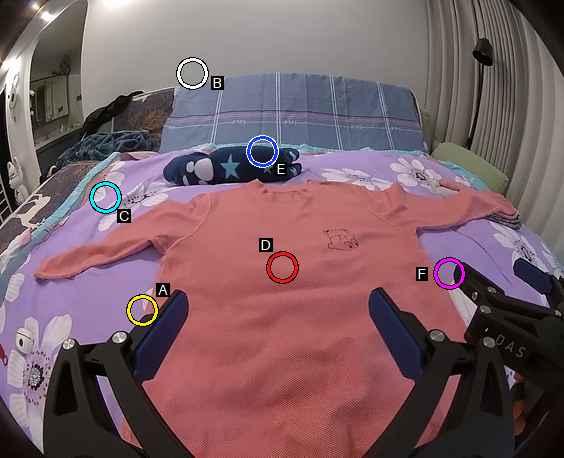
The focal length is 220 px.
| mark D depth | 0.27 metres |
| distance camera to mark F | 0.24 metres |
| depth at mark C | 0.50 metres |
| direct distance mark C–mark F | 0.84 metres |
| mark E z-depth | 0.48 metres |
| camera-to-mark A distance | 0.21 metres |
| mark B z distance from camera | 1.02 metres |
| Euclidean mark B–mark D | 1.38 metres |
